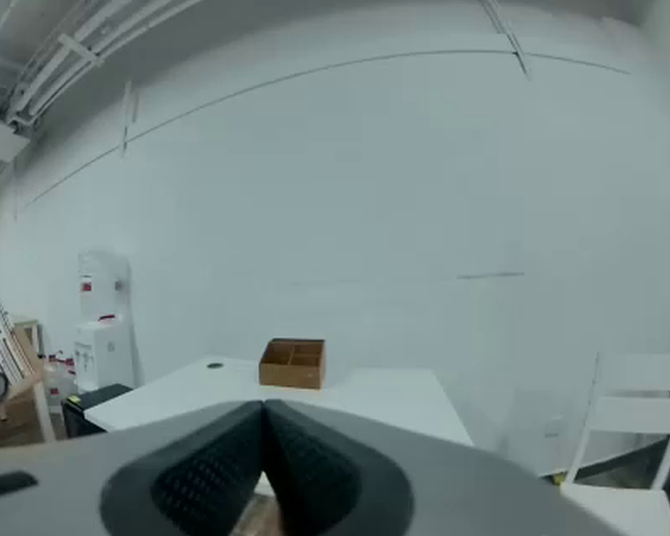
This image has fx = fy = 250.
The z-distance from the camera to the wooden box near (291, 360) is 2.6 feet.
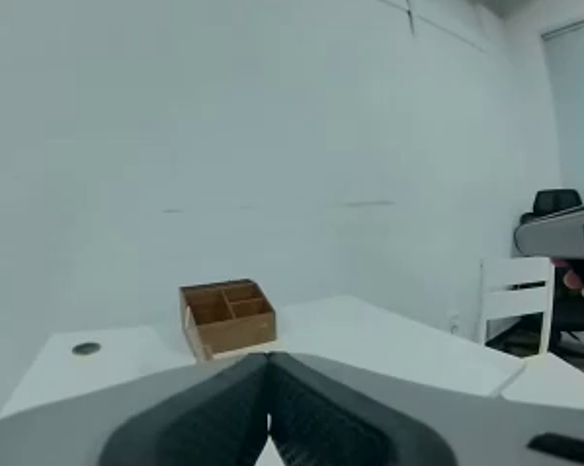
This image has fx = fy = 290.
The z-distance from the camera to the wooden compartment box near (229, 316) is 2.2 feet.
